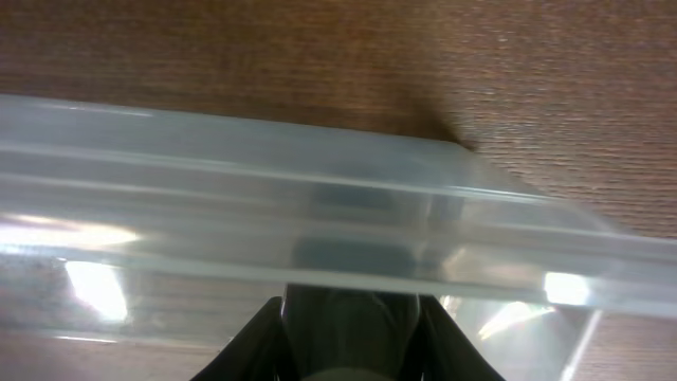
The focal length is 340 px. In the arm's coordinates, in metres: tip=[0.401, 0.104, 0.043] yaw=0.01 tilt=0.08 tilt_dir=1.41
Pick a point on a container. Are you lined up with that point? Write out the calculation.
Container: at (175, 211)
Spot straight below the gripper: (334, 227)
Offset right in the picture: about -0.067 m
Offset up in the picture: about 0.007 m
Picture right, in the arm's axes = (cos(yaw), sin(yaw)) = (cos(0.01), sin(0.01)) = (1.000, 0.010)
Picture up, in the arm's axes = (-sin(yaw), cos(yaw)) = (-0.010, 1.000)
Move = offset right * picture right + offset up * picture up = -0.067 * (1.000, 0.010) + 0.007 * (-0.010, 1.000) = (-0.067, 0.006) m
Goal = tip + move = (0.401, 0.104) + (-0.067, 0.006) = (0.334, 0.110) m
Length of the move = sqrt((-0.067)^2 + 0.006^2) = 0.067 m
Lined up (within 0.02 m)? 0.067 >= 0.02, so no
